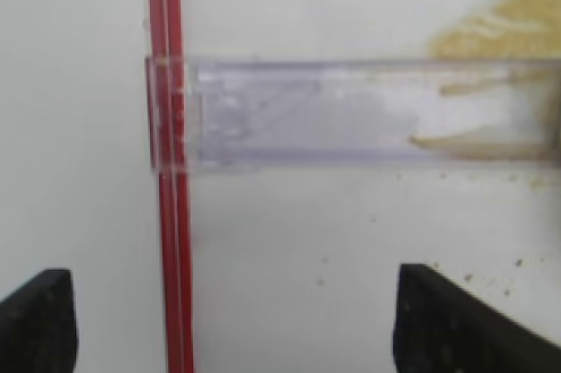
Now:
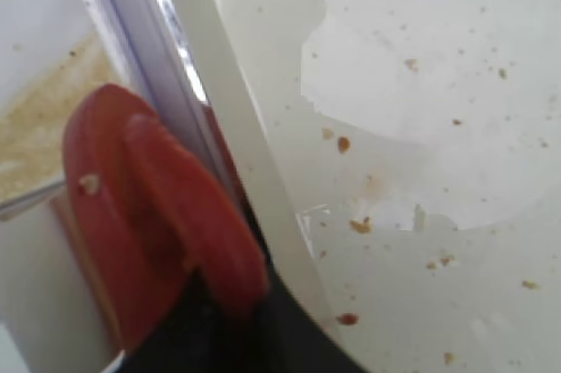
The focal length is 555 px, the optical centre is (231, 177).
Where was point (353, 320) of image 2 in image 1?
out of view
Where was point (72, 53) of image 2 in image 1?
out of view
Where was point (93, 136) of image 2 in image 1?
out of view
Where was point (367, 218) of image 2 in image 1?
out of view
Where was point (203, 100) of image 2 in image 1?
out of view
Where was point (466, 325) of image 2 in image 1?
out of view
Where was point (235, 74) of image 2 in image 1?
out of view
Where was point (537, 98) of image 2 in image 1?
out of view
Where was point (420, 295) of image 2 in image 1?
out of view
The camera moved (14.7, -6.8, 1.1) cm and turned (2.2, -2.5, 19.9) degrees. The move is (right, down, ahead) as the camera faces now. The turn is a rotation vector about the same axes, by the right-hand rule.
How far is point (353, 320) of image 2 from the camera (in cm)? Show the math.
In image 1: out of view, so can't triangulate
Estimated depth ≈ 17.0 cm
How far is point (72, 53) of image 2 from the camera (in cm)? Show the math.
In image 1: out of view, so can't triangulate
Estimated depth ≈ 15.5 cm
